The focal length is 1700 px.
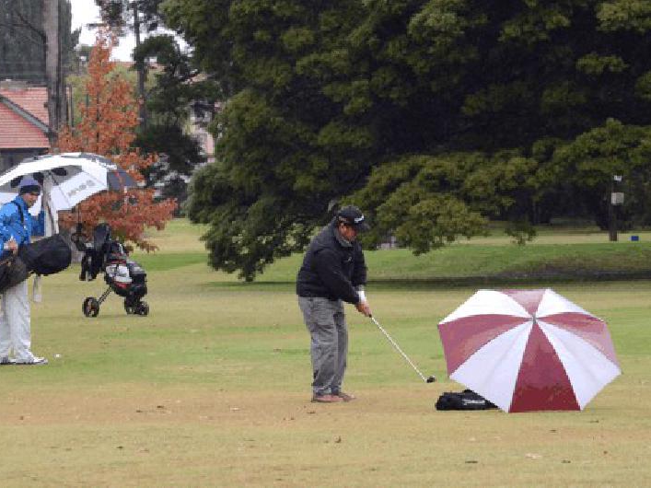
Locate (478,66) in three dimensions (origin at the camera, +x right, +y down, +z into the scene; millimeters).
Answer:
(3886, -4507, 43206)

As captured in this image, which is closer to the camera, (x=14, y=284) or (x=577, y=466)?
(x=577, y=466)

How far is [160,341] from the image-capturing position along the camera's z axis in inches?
1010

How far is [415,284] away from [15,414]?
2860cm

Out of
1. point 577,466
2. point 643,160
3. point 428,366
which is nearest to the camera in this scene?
point 577,466

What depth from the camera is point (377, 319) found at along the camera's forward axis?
99.8ft

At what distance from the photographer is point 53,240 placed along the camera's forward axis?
2152 cm

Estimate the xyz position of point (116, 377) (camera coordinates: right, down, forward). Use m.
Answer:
(-2.44, 1.56, 19.79)

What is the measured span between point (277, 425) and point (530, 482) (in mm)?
4177

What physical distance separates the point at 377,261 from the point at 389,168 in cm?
1101

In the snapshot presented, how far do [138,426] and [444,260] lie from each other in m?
37.9

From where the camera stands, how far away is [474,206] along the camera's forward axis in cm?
4005

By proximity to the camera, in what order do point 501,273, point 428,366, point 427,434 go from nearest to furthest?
1. point 427,434
2. point 428,366
3. point 501,273

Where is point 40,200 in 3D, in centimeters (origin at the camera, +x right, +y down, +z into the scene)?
(-400, -61, 2386)

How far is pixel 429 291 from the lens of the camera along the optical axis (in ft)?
132

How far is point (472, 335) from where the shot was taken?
14459 mm

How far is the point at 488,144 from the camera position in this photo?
143 feet

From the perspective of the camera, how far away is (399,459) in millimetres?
11502

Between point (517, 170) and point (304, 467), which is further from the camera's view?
point (517, 170)

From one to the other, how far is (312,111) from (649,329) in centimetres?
2122

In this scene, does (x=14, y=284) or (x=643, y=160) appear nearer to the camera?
(x=14, y=284)

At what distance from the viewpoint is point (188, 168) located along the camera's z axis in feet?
224

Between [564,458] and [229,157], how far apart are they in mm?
34791
